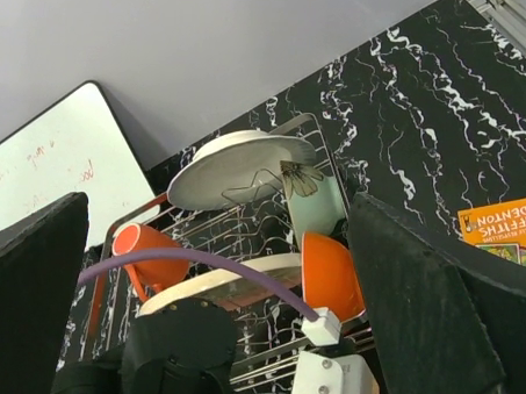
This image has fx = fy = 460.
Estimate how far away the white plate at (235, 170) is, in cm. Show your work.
Real span ≈ 18.9 cm
Edge pixels: (171, 183), (313, 150)
Apparent span = √((313 − 171)² + (183 − 150)²) = 146 px
Distance from the camera = focal length × real span ÷ apparent span = 460 × 18.9 ÷ 146 = 59.5 cm
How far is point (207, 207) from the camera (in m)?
0.678
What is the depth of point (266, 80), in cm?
89.8
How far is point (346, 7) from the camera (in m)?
0.799
